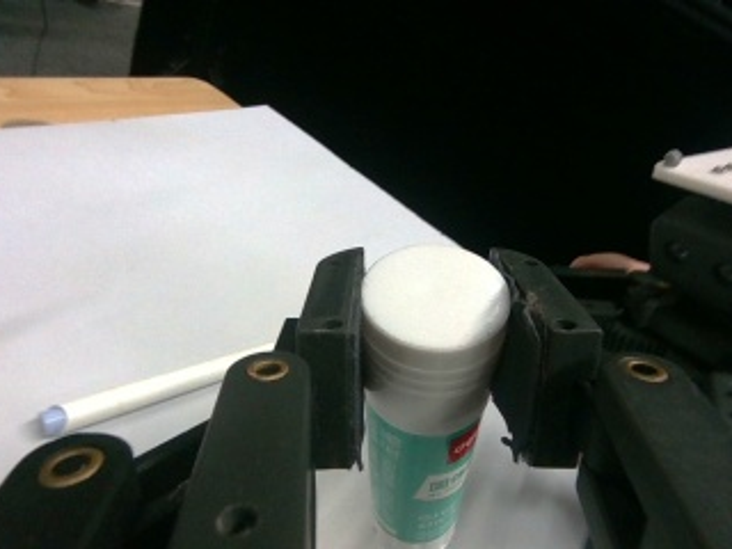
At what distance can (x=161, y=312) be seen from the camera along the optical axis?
285 millimetres

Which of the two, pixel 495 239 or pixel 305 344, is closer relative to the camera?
pixel 305 344

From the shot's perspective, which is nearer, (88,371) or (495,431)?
(88,371)

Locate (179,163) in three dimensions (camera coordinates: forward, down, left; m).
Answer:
(0.406, -0.090, 0.151)

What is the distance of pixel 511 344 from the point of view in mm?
87

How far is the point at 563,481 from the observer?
32.8cm

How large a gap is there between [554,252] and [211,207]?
2.717 feet

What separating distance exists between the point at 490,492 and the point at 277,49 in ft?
4.159

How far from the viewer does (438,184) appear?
1.127 meters

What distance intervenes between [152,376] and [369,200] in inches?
12.21

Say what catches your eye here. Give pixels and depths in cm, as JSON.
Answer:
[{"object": "white stick", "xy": [152, 394], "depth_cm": 23.5}, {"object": "green-and-white glue stick", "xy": [424, 378], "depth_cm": 8.7}]

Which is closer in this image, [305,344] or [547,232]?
[305,344]

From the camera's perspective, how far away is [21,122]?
386mm

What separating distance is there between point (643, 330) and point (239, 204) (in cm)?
30.7

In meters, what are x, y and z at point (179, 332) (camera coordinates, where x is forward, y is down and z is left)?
(0.280, 0.032, 0.104)

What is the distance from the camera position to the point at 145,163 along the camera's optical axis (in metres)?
0.385

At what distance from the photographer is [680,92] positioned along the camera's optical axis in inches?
34.68

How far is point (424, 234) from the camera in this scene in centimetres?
50.8
